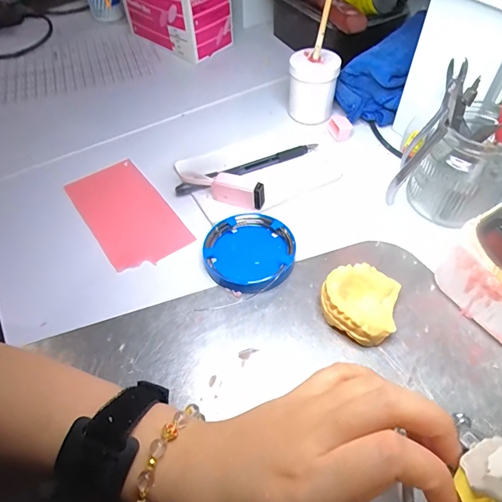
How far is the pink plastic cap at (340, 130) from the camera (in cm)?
44.3
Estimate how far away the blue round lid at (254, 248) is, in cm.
34.1
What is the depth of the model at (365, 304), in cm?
29.9
